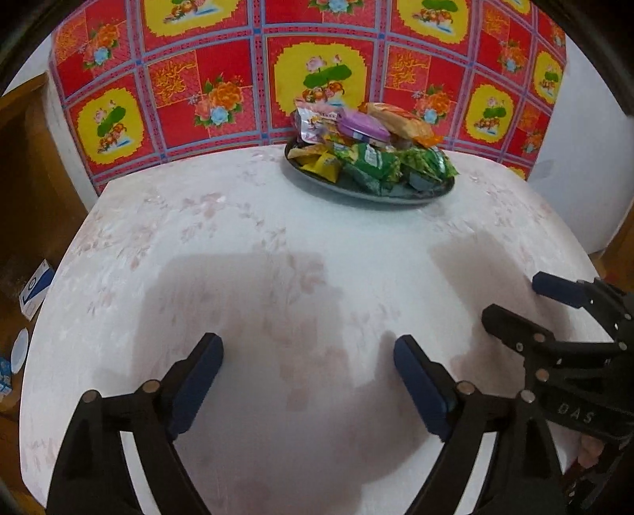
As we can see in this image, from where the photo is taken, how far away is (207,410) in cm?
9.5

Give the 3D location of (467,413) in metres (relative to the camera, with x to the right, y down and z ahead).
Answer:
(0.049, 0.044, 0.053)

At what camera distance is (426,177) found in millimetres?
173

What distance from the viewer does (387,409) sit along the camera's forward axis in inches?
3.78

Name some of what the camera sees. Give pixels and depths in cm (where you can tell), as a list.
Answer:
- orange bag (400, 118): 18.7 cm
- table (237, 237): 16.7 cm
- dark oval plate (356, 193): 17.0 cm
- blue-white box (35, 288)
- purple tin (363, 126): 17.5 cm

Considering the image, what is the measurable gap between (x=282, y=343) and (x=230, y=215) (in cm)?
11.4

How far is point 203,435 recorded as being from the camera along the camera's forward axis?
86 millimetres

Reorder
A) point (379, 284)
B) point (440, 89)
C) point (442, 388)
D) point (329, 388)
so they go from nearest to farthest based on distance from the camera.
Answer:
point (442, 388) → point (329, 388) → point (379, 284) → point (440, 89)

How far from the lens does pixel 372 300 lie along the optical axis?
0.134 m

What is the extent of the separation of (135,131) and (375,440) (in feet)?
1.305

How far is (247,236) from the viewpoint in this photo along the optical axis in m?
0.167

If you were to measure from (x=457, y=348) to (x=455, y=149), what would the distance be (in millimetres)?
357

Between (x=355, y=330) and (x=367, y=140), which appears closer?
(x=355, y=330)

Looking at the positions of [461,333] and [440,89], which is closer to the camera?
[461,333]

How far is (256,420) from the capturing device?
93 millimetres

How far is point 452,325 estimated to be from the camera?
0.122 m

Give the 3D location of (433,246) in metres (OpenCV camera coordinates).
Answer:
(0.093, -0.017, 0.162)

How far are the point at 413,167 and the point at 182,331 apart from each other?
209mm
